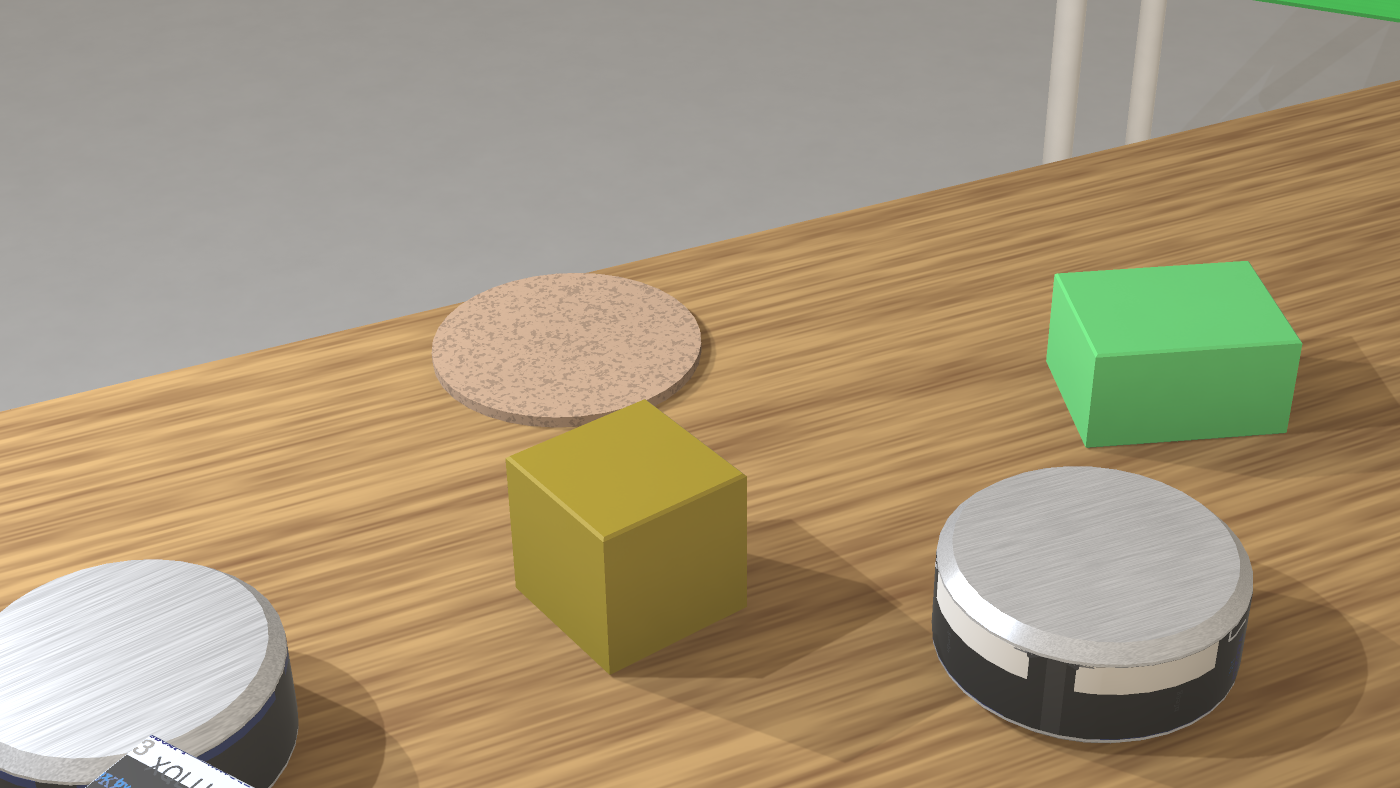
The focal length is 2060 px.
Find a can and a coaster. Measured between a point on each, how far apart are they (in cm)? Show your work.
Can: at (1090, 604), depth: about 54.0 cm
Coaster: at (565, 349), depth: about 70.4 cm
Difference across the image: about 16.4 cm
Depth difference = 70.4 - 54.0 = 16.4 cm
Straight-line distance = sqrt(difference across the image^2 + depth difference^2) = sqrt(16.4^2 + 16.4^2) = 23.2 cm
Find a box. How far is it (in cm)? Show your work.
Position in the image: (1171, 354)
Edge pixels: (1047, 362), (1301, 345)
Size in pixels = sqrt((1301 - 1047)^2 + (362 - 345)^2) = 255 px
Real size: about 8.4 cm
Depth = focal length * real size / size in pixels = 2060 * 8.4 / 255 = 67.9 cm
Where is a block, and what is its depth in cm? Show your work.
Position in the image: (628, 533)
Edge pixels: (586, 424), (677, 640)
Size in pixels = sqrt((677 - 586)^2 + (640 - 424)^2) = 234 px
Real size: about 6.6 cm
Depth = focal length * real size / size in pixels = 2060 * 6.6 / 234 = 58.1 cm
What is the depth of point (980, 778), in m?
0.537
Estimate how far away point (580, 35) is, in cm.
284.4
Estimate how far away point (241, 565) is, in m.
0.614
